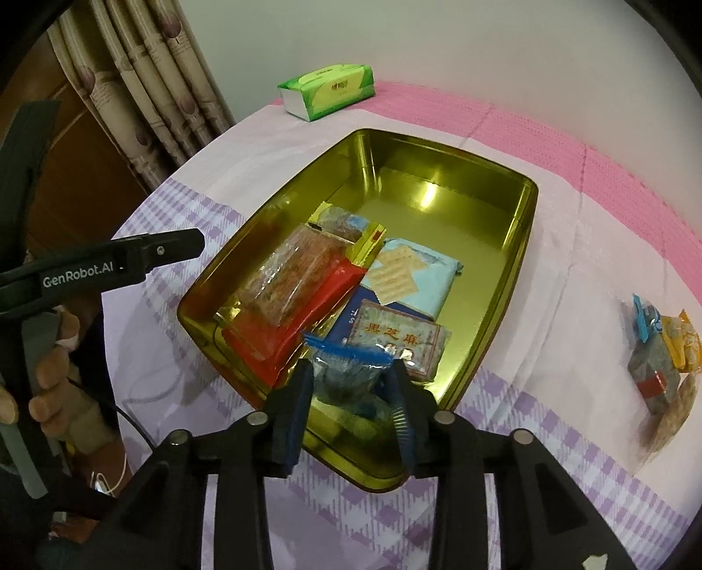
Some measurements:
The surface at (255, 303) sits 16.8cm from the camera.
The z-distance from the camera to the surface at (225, 94) is 68.3cm.
From the viewpoint of this photo, the surface at (239, 258) is 18.4cm away.
